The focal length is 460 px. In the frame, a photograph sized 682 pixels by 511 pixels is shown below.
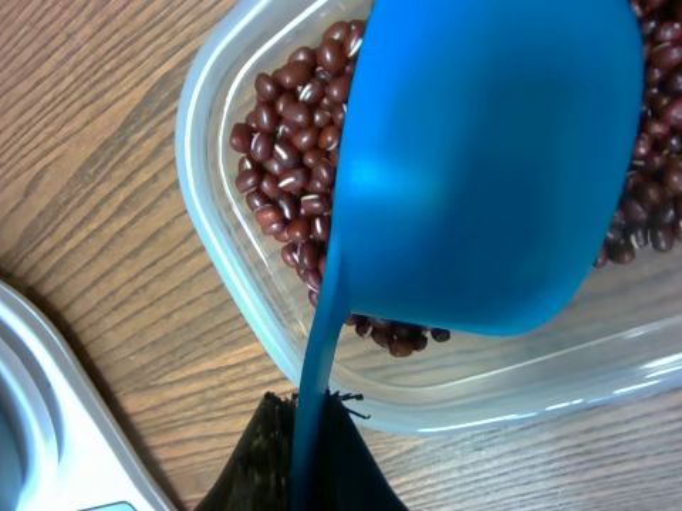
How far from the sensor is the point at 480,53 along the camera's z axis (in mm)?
92

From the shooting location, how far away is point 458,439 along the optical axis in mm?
202

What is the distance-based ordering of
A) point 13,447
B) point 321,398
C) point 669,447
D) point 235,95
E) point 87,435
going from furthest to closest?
point 87,435, point 13,447, point 669,447, point 235,95, point 321,398

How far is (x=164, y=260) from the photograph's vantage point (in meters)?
0.209

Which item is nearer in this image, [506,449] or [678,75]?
[678,75]

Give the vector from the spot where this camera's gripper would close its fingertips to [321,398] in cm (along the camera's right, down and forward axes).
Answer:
(0.2, -1.0, -1.5)

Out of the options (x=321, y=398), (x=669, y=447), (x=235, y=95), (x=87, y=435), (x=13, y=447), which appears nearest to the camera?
(x=321, y=398)

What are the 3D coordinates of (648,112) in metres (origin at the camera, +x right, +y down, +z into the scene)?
(0.079, -0.037, 0.122)

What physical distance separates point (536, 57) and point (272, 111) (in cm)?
6.1

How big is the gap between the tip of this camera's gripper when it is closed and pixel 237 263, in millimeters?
44

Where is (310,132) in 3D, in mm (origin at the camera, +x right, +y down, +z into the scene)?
(-8, -31, 117)

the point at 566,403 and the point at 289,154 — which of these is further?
the point at 566,403

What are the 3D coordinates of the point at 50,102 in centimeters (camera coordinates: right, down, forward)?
(-13.0, -6.8, 19.7)

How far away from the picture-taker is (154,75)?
182 mm

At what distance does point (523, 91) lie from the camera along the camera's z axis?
9.4 cm

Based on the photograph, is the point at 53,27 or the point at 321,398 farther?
the point at 53,27

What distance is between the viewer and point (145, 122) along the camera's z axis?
189 mm

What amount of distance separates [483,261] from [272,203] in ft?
0.185

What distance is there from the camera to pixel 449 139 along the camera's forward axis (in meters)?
0.092

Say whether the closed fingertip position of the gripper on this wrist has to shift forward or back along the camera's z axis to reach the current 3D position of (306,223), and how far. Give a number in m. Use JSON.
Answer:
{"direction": "forward", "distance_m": 0.030}

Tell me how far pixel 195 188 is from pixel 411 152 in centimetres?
5.4

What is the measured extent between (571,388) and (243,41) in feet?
0.555

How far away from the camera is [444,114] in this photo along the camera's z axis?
92mm

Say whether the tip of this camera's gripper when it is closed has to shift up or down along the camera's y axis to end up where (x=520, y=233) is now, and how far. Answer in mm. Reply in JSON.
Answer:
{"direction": "up", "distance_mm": 39}

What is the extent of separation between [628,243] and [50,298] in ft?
0.837

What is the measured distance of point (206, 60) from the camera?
10.1cm

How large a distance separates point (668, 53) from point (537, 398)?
0.128m
